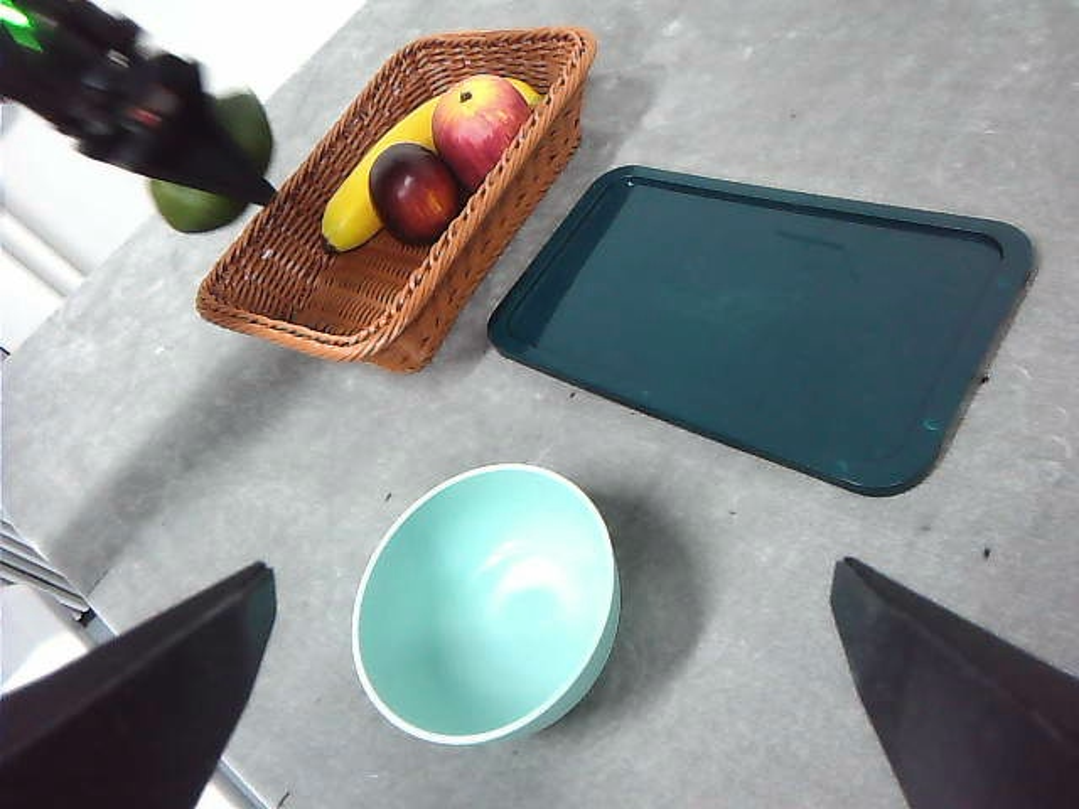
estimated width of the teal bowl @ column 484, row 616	119 mm.
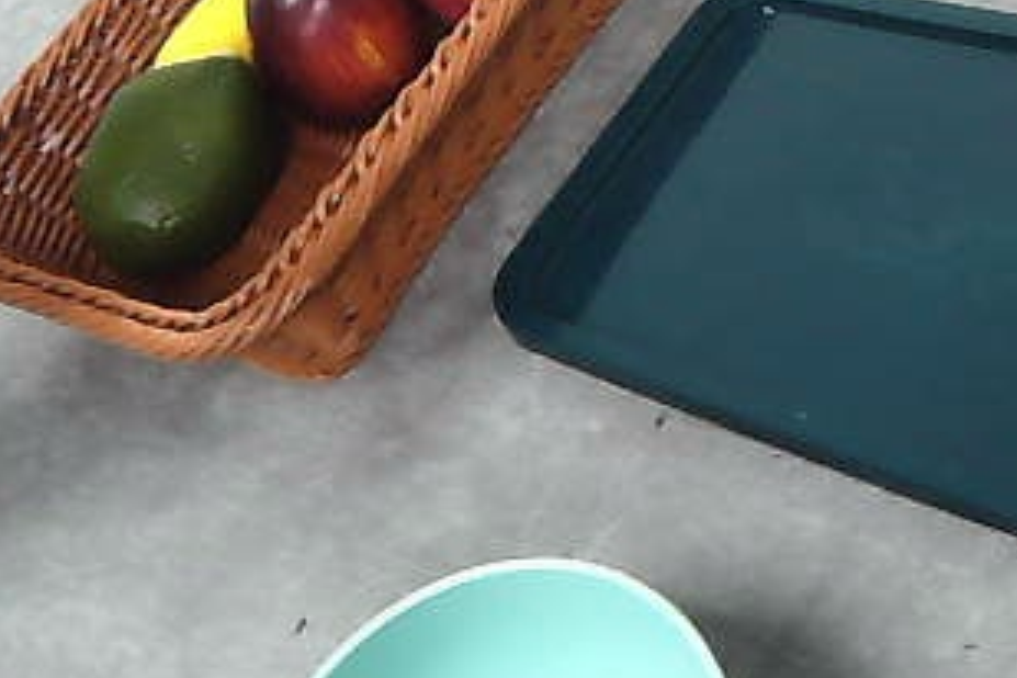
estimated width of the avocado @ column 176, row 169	74 mm.
